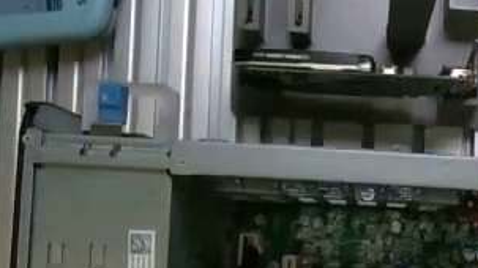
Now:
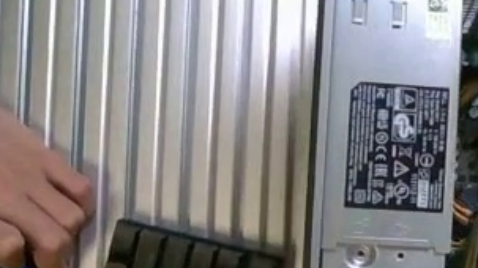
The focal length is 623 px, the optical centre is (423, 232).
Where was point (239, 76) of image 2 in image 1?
hidden
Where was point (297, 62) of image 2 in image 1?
hidden
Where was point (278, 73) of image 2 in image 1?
hidden
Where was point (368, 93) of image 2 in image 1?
out of view
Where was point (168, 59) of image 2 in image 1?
out of view
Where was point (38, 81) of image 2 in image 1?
out of view
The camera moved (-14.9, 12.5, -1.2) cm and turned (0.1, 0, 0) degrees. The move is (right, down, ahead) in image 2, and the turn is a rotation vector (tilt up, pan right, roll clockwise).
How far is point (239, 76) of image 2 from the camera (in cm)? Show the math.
Same point in image 1: hidden, so can't triangulate
Depth by eye: about 47.7 cm
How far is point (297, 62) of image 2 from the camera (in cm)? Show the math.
Same point in image 1: hidden, so can't triangulate
Depth by eye: about 48.0 cm
